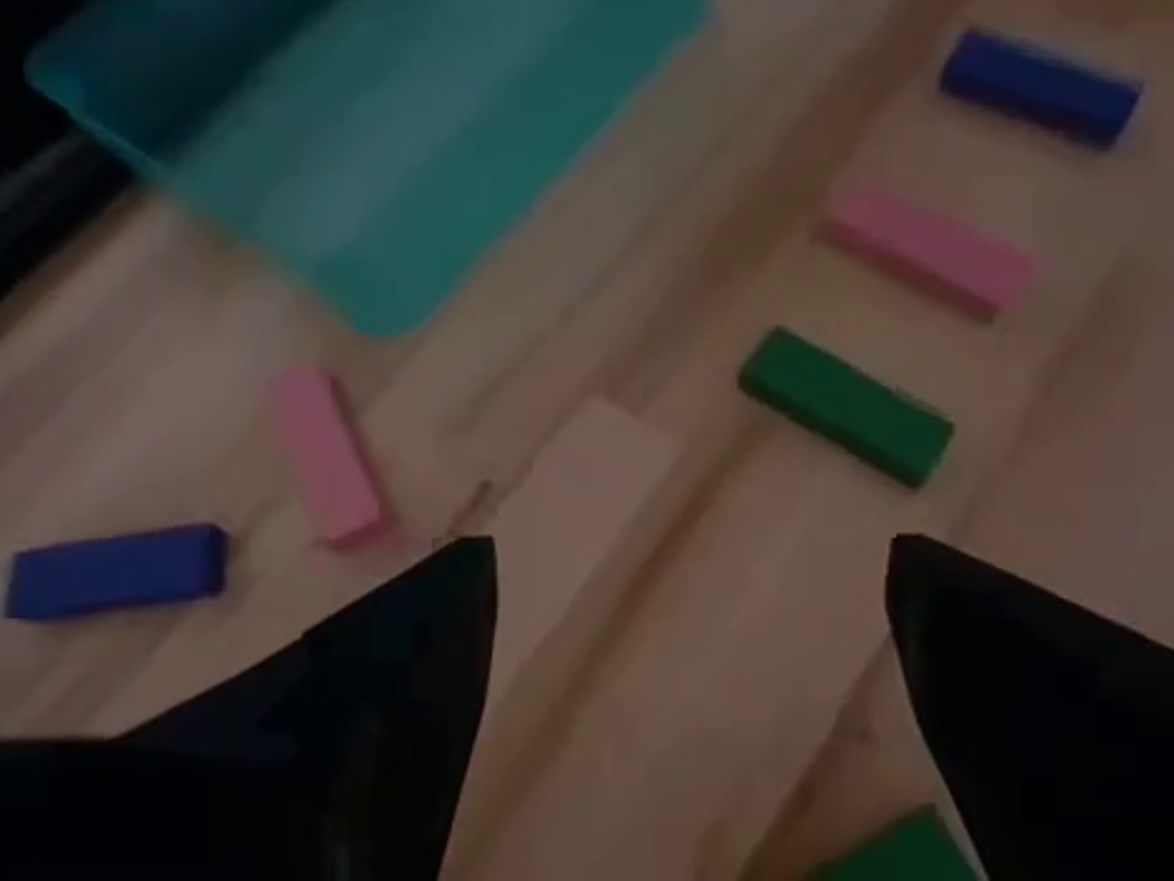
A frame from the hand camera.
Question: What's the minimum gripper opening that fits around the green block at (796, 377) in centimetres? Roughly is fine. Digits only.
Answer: 3

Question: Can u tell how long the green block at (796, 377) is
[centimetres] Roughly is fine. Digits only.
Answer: 7

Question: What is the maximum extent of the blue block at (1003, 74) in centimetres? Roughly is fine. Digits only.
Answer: 7

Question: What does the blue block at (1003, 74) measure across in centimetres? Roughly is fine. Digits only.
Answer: 3

